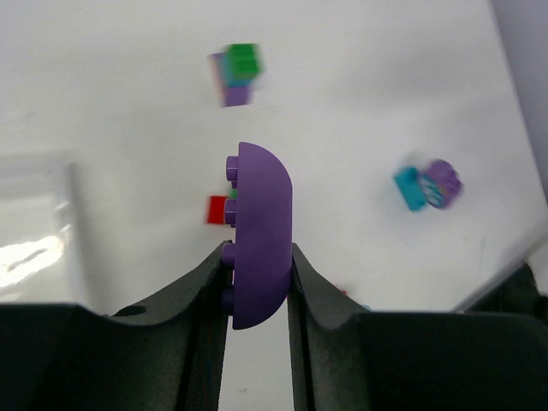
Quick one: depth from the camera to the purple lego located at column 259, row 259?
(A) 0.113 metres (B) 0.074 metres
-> (A) 0.113 metres
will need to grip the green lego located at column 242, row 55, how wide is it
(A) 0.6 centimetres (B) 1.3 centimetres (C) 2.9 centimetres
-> (C) 2.9 centimetres
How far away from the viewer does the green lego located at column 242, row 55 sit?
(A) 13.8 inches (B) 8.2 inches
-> (A) 13.8 inches
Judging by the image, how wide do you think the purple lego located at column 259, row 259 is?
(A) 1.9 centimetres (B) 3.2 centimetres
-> (A) 1.9 centimetres
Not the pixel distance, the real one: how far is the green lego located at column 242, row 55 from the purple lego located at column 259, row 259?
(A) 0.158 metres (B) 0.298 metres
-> (B) 0.298 metres
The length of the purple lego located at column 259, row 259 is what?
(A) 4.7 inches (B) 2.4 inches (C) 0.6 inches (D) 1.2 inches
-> (B) 2.4 inches
